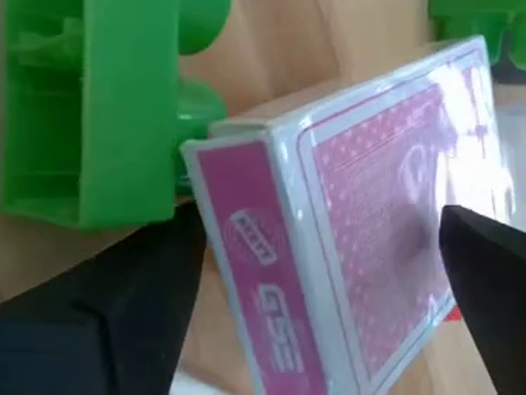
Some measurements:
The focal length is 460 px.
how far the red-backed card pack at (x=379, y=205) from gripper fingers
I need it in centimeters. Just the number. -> 1.8
